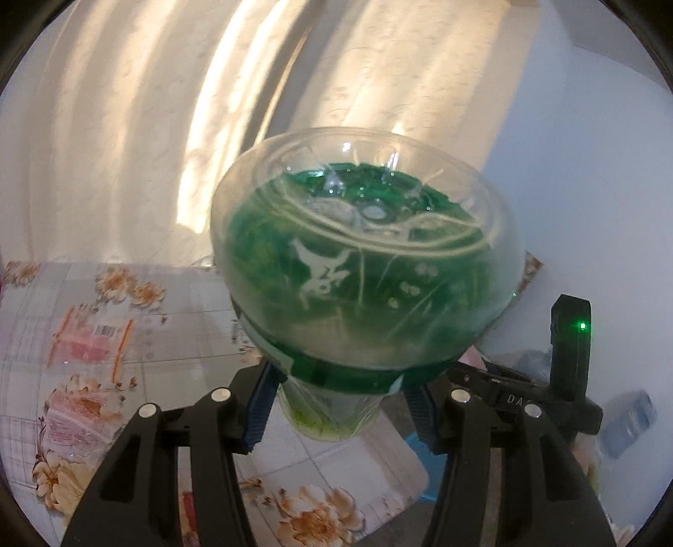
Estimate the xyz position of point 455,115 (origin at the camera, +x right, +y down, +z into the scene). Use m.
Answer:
(0.701, -0.987, 1.164)

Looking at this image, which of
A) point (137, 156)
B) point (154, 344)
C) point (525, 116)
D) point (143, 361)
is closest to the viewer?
point (143, 361)

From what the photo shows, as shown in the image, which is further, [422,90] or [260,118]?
[422,90]

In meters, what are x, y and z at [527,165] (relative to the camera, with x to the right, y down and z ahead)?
(1.069, -0.659, 1.042)

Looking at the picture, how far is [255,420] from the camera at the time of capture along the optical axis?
0.246ft

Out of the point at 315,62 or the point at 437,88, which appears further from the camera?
the point at 437,88

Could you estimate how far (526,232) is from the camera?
1225 millimetres

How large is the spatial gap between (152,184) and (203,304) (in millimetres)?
667

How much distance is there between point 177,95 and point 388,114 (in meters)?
0.940

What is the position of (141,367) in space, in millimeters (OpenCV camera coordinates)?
(-279, 120, 279)

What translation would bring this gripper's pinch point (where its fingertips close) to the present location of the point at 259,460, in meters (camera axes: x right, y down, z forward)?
(-0.096, 0.188, 0.129)

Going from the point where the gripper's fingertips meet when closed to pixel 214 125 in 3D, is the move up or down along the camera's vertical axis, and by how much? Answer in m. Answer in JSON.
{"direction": "up", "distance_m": 0.626}

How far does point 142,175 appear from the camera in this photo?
692 mm

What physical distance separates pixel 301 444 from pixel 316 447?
0.021m

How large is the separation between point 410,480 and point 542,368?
125.5 centimetres

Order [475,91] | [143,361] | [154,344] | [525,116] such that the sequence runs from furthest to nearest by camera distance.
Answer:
[475,91]
[525,116]
[154,344]
[143,361]

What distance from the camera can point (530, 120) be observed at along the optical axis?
2.949 ft

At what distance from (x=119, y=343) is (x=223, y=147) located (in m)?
0.848

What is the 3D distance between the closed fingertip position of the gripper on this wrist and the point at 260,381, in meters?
0.052

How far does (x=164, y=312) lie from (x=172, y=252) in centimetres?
70.8

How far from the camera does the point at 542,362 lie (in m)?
1.035

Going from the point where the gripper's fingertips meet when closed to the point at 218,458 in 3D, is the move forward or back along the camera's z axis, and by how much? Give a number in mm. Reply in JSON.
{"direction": "back", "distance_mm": 80}

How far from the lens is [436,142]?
1255 mm

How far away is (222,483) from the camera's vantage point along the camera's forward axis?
0.139 feet

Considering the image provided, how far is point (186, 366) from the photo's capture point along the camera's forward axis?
321mm

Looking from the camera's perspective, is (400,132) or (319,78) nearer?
(319,78)

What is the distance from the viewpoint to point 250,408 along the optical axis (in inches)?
2.91
